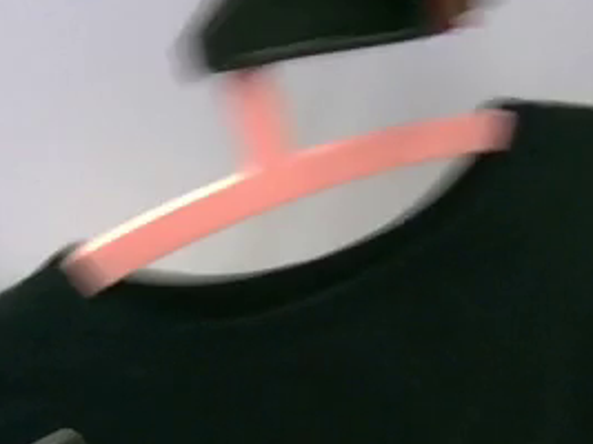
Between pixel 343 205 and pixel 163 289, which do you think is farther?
pixel 343 205

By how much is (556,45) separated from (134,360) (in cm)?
54.1

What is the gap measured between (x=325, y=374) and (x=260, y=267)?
0.55 m

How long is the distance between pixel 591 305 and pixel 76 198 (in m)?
0.65

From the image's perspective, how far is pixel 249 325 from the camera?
1.127ft

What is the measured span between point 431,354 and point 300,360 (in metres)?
0.06

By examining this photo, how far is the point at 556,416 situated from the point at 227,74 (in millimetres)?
236

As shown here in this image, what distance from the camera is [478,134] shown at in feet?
1.19

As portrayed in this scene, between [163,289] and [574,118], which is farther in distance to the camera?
[574,118]

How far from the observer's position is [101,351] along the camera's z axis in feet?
1.06

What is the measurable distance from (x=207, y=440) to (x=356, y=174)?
0.403 ft

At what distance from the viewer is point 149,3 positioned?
822 mm

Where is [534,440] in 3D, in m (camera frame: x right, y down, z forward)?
(0.119, 0.109, 0.416)

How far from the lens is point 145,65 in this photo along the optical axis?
850 millimetres

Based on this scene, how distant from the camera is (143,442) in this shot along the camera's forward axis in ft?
1.12

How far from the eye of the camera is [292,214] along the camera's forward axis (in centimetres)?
87.5

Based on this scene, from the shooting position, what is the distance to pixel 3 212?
0.97 m

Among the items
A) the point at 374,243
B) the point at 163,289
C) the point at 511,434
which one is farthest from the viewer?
the point at 511,434

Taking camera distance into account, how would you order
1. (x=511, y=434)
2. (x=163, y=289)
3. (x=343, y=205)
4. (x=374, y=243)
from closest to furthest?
1. (x=163, y=289)
2. (x=374, y=243)
3. (x=511, y=434)
4. (x=343, y=205)

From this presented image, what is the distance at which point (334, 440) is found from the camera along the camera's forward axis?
371mm

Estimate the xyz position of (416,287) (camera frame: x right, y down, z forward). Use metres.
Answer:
(0.052, 0.028, 0.369)

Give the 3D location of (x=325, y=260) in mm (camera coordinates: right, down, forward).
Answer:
(12, 16, 354)
